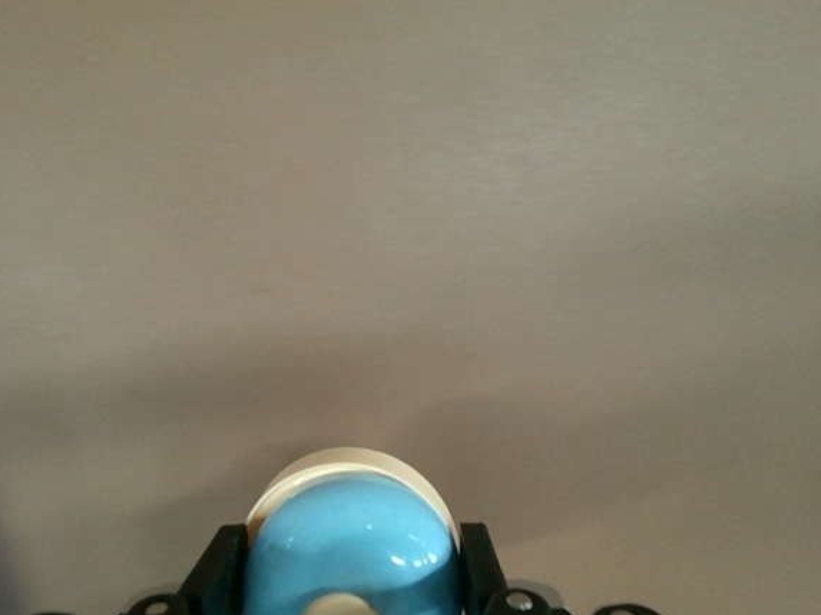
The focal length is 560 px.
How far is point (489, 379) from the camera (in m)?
0.218
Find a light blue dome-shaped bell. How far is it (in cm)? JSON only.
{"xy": [351, 569], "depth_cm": 12.3}
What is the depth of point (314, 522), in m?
0.128
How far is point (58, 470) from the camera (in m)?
0.222
